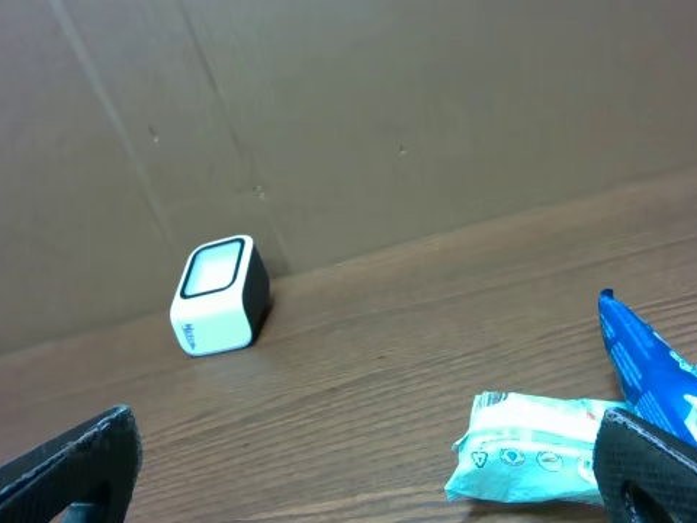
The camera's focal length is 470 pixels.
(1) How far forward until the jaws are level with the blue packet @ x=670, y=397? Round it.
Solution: Around 4 in to go.
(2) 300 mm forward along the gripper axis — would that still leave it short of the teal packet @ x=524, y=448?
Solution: no
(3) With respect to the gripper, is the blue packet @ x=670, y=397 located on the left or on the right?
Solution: Right, that's it.
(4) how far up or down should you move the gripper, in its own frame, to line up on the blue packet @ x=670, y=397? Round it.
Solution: Move 3 in down.
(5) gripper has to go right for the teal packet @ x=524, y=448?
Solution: yes
